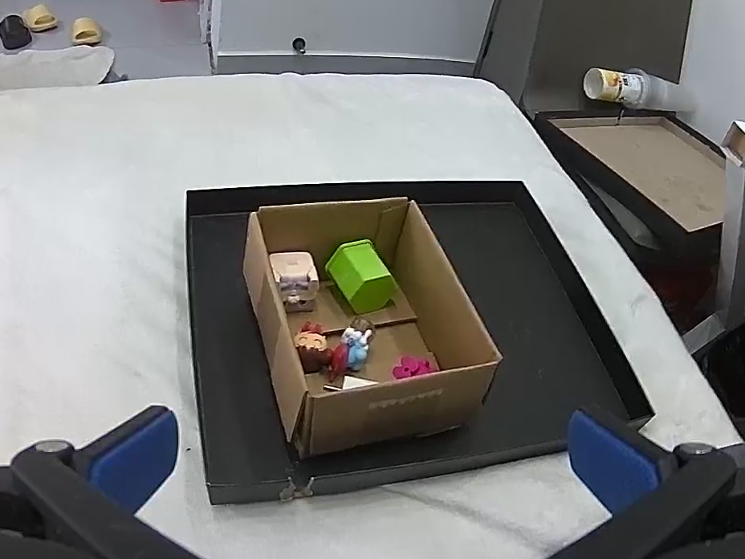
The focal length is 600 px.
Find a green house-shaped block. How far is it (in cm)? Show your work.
Pixel: (353, 267)
Edges: (342, 244), (380, 307)
Apparent size = sqrt((380 - 342)^2 + (307 - 244)^2) = 74 px
Actual size ≈ 6.7 cm
Depth = focal length * actual size / apparent size = 600 * 6.7 / 74 = 54.3 cm
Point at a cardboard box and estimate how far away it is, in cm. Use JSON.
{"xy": [433, 321], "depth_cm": 52.9}
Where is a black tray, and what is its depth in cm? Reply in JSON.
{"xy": [563, 361], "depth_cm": 57.7}
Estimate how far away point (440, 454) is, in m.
0.478
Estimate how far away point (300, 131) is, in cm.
79.0
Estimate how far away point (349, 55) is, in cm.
186.4
